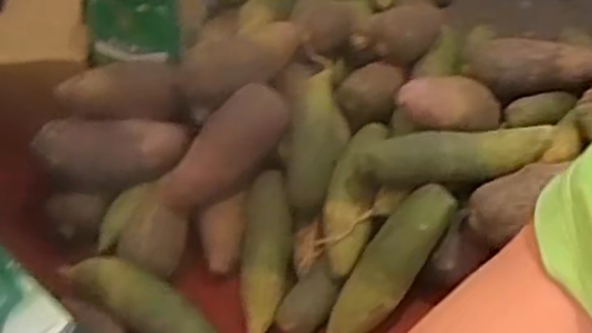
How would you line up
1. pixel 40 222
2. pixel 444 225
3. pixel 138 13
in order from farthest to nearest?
1. pixel 40 222
2. pixel 138 13
3. pixel 444 225

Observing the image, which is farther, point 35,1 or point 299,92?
point 35,1

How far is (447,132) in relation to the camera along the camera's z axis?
2.620 feet

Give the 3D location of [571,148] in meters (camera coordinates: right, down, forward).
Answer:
(0.304, -0.020, 0.812)

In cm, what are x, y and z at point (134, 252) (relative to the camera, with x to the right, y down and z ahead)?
(-19.7, 10.4, 89.2)

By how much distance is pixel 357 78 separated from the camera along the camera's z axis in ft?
3.045

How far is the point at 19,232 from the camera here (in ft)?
3.363

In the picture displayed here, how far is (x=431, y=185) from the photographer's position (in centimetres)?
79.5

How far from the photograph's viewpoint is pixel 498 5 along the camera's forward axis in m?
1.267

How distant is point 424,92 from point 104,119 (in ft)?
1.320

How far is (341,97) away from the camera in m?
0.924

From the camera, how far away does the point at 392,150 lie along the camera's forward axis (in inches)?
30.95

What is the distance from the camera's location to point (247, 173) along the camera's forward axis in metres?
0.902

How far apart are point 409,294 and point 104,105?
0.436 m

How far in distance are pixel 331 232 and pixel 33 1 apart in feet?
2.412

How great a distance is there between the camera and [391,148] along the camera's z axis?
78.5 centimetres

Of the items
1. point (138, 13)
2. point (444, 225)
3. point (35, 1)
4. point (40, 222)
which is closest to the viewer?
point (444, 225)

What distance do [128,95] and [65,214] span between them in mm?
170

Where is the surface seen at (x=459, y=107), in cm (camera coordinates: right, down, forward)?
(18.6, -6.8, 83.4)

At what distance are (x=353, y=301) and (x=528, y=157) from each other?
0.802ft

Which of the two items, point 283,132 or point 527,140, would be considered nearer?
point 527,140

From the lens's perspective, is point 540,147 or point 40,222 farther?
point 40,222

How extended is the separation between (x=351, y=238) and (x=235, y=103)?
8.29 inches
